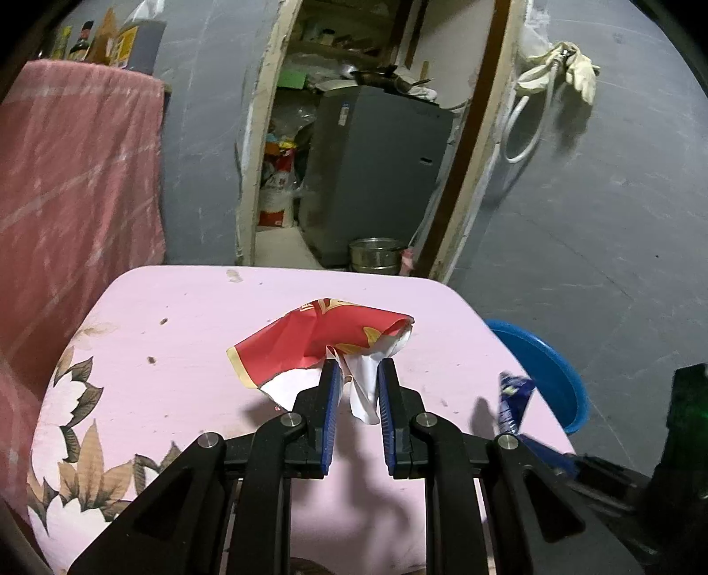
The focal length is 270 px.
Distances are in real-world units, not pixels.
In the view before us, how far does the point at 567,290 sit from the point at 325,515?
2.741 feet

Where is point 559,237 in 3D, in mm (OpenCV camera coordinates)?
(619, -183, 637)

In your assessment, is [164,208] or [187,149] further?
[164,208]

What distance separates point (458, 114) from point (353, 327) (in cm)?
131.4

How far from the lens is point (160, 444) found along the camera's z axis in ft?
0.380

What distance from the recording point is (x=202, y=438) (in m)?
0.064

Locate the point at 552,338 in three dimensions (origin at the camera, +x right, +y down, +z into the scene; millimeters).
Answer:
(608, 123, 671)

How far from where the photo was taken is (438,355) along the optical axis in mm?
244

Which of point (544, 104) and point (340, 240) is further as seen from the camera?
point (340, 240)

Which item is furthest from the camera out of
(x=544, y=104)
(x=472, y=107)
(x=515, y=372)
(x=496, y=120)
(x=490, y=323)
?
(x=472, y=107)

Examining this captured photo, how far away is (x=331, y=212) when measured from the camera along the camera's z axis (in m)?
1.092

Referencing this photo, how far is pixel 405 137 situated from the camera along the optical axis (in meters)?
0.987

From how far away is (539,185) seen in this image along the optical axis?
26.78 inches

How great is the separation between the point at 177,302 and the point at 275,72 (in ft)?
1.879

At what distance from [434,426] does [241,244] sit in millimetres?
715

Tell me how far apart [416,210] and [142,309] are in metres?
1.216

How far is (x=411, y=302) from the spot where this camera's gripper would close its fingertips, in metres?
0.196

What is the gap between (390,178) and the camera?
1083 millimetres

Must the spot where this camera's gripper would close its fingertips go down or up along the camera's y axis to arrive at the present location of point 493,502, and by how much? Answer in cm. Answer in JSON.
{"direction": "down", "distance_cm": 2.1}

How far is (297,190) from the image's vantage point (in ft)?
4.938

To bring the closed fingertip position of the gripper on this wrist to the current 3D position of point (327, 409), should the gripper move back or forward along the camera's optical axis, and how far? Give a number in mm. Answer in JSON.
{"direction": "back", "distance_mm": 47}

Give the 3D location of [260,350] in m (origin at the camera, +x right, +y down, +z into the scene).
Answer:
(-0.043, 0.024, 0.118)

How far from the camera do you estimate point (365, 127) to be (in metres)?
0.904

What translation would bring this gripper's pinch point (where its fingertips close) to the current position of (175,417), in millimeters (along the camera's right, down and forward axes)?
(-116, 43, 4)

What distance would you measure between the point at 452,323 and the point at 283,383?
0.225 m

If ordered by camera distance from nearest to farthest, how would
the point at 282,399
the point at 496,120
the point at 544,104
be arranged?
the point at 282,399 < the point at 544,104 < the point at 496,120

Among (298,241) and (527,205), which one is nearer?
(527,205)
